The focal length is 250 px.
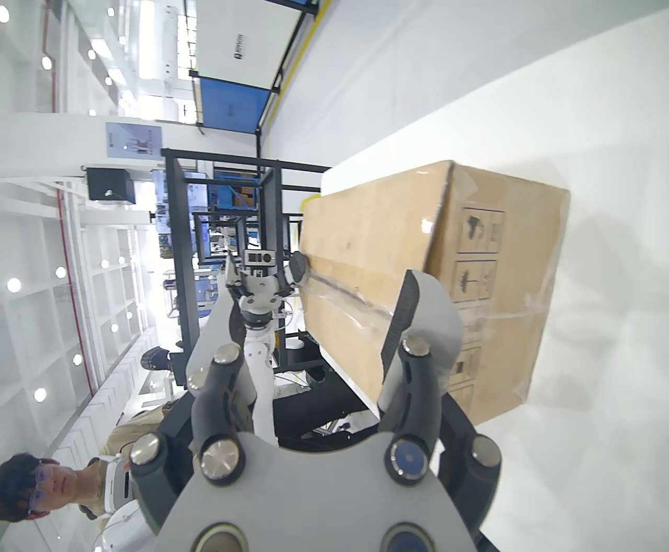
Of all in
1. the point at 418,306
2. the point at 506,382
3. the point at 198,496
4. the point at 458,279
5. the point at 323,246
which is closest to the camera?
the point at 198,496

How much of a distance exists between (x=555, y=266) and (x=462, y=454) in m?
0.26

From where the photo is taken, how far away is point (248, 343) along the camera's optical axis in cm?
49.8

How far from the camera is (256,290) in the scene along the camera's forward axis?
1.391ft

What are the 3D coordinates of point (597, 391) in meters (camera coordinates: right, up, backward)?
(0.252, -0.105, -0.215)

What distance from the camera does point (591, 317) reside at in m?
0.22

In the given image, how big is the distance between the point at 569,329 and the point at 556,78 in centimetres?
24.9

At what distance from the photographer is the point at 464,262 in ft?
0.62

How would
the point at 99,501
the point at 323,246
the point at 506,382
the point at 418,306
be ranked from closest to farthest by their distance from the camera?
the point at 418,306 → the point at 506,382 → the point at 323,246 → the point at 99,501

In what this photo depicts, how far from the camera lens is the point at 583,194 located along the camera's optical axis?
0.21 meters

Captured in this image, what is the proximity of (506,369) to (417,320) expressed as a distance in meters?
0.23

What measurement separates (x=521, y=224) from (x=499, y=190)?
43 millimetres

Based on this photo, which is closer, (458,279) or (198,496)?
(198,496)

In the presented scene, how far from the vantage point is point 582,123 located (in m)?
0.21

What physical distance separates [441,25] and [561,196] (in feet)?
4.36

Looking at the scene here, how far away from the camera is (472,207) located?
7.07 inches

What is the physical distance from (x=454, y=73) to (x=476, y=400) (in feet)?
4.01

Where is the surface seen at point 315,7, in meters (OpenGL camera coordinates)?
(-0.107, 2.420, -2.047)

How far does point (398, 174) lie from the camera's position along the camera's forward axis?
0.22 meters

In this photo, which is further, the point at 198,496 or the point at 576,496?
the point at 576,496

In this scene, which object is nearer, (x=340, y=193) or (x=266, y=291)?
(x=340, y=193)

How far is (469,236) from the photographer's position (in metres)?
0.18

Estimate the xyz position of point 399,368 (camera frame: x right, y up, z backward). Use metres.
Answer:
(0.022, -0.029, -0.079)
